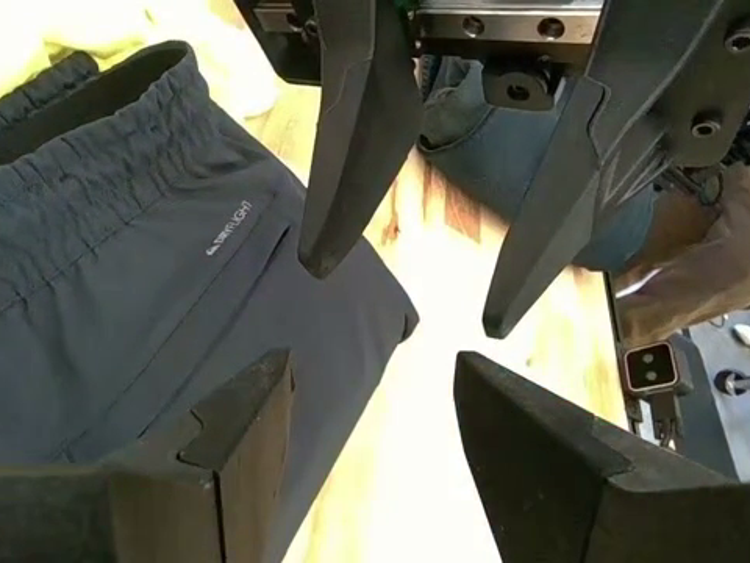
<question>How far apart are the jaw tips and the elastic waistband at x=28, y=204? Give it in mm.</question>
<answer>Approx. 164 millimeters</answer>
